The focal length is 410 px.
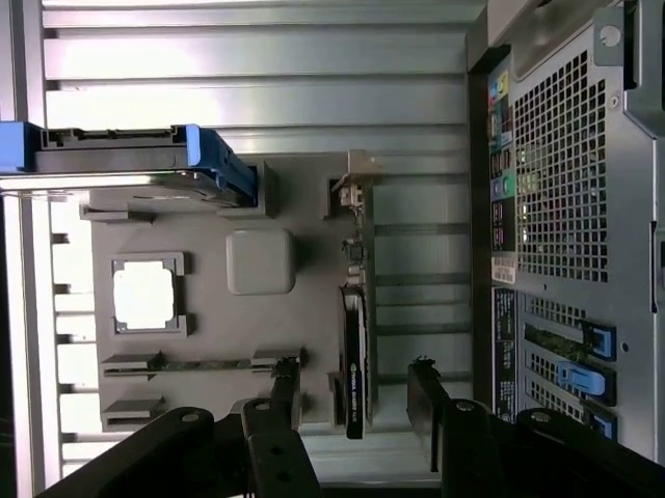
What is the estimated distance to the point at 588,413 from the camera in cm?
19.6

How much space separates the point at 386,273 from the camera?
0.324 metres

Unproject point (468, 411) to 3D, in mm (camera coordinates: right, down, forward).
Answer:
(34, 39, 101)

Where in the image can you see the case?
(565, 177)

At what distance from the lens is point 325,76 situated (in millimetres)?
319

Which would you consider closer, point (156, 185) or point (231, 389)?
point (156, 185)

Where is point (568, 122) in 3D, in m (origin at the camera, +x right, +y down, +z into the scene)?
(0.122, -0.067, 0.208)

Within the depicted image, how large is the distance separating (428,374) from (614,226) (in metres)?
0.114

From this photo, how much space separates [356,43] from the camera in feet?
1.042

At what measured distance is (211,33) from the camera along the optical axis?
317 mm

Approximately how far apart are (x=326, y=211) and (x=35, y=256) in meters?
0.237

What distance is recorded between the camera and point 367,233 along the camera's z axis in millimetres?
254

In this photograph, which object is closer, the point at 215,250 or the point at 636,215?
the point at 636,215

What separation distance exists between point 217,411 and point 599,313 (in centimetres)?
26.7

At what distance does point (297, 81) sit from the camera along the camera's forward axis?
0.319 meters

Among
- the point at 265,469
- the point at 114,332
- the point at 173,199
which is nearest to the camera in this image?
the point at 265,469

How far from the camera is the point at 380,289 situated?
12.79 inches

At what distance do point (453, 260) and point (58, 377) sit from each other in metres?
0.329
